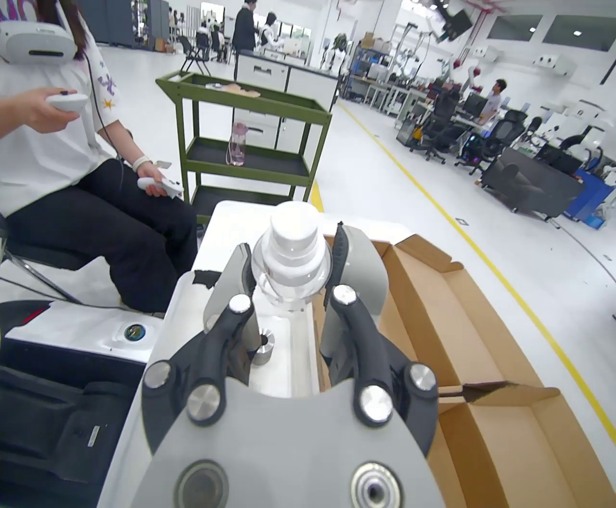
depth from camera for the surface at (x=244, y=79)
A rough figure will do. 1.5 metres
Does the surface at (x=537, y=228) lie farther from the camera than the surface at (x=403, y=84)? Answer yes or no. No
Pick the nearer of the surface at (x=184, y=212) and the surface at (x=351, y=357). The surface at (x=351, y=357)
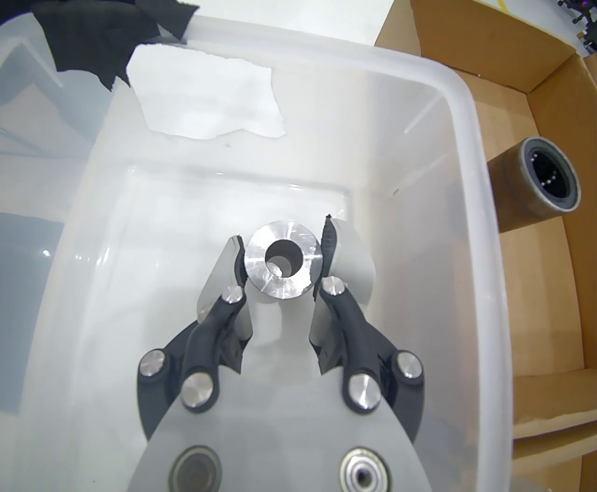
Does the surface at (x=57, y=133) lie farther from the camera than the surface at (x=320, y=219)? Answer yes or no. No
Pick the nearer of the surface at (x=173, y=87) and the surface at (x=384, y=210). The surface at (x=173, y=87)
